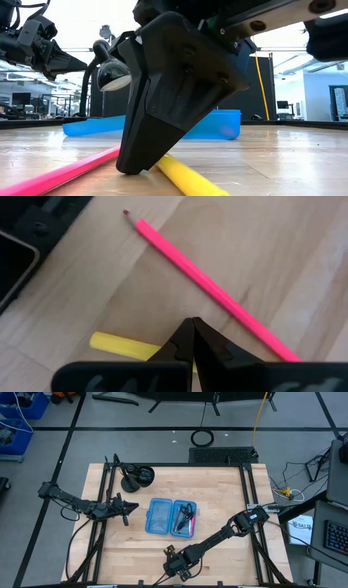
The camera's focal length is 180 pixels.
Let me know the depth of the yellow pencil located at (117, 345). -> around 8.3 cm
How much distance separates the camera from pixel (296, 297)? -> around 9.3 cm
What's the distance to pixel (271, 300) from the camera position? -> around 9.2 cm
